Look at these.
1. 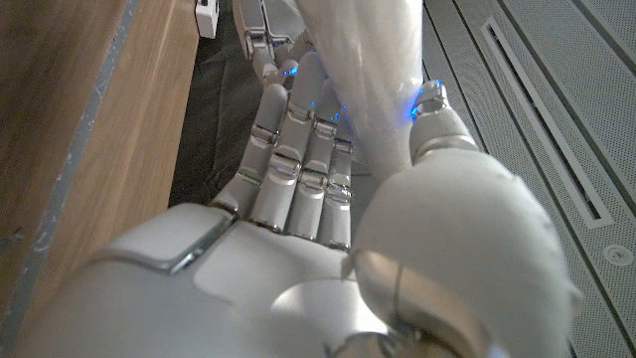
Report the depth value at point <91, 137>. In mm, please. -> around 269 mm
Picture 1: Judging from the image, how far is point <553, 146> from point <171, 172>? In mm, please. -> around 1452 mm
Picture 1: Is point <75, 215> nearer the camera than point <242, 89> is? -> yes
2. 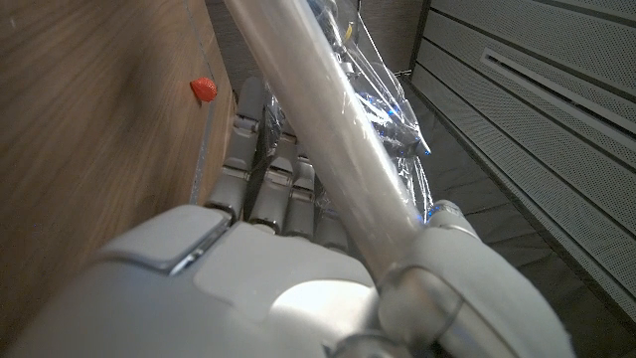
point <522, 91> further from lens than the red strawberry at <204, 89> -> yes
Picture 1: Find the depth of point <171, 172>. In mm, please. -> around 497 mm
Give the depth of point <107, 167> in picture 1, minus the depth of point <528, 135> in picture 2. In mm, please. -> -847 mm
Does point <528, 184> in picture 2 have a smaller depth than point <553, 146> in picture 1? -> no
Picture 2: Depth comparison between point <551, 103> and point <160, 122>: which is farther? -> point <551, 103>
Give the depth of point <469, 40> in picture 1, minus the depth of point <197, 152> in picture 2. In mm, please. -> 906 mm
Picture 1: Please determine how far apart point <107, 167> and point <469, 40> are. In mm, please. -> around 1733 mm
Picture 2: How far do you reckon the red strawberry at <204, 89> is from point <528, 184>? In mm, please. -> around 1544 mm
